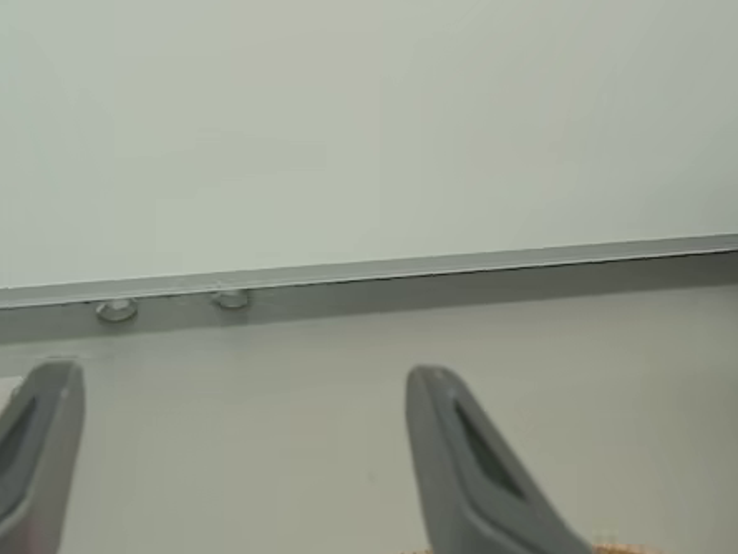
How far does the camera sit from point (393, 261) in cm? Digits only.
72.8

Report the depth value at point (503, 526). In cm, please. Digits only.
8.1

Tell me if point (518, 395) is farther away than point (375, 521). (Y/N)
Y

Give the depth of point (699, 480) relative to the camera. In cm, please. Digits only.
67.8

how far is it point (697, 148) to point (518, 395)
In cm, please. Digits only.
25.4

What is the distance between point (393, 261) and point (699, 480), measured point to point in cm? Digits only.
29.8

